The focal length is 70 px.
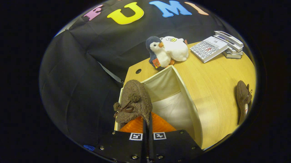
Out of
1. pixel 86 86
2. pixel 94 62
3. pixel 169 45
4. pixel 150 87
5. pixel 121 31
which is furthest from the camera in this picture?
pixel 94 62

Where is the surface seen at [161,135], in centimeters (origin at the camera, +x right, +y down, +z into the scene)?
(1.4, 6.5, 6.1)

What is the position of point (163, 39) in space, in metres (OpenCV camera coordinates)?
(0.092, -0.302, 0.353)

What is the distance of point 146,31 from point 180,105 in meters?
0.686

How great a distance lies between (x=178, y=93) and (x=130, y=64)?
663 millimetres

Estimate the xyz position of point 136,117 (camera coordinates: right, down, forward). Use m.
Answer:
(-0.019, 0.066, 0.114)

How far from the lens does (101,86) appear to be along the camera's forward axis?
2.305 feet

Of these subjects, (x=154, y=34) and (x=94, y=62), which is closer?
(x=154, y=34)

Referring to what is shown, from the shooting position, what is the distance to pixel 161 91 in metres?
0.266

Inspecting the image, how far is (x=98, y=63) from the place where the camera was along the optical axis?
0.699m

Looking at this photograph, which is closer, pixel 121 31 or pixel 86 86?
pixel 121 31

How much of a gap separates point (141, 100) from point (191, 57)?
0.437 m

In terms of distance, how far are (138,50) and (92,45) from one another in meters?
0.541

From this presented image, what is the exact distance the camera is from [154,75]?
207 mm

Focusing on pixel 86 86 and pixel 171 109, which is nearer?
pixel 171 109

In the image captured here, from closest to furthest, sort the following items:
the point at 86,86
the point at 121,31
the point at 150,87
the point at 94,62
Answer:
the point at 150,87
the point at 121,31
the point at 86,86
the point at 94,62

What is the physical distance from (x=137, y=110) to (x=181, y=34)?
0.754 m

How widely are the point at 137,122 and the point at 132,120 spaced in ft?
0.038

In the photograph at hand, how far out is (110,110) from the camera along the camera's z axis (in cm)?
72.9

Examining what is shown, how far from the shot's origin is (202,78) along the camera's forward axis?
0.917 feet

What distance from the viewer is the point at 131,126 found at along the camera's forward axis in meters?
0.089

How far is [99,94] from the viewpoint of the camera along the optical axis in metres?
0.660

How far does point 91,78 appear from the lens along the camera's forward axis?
0.615m
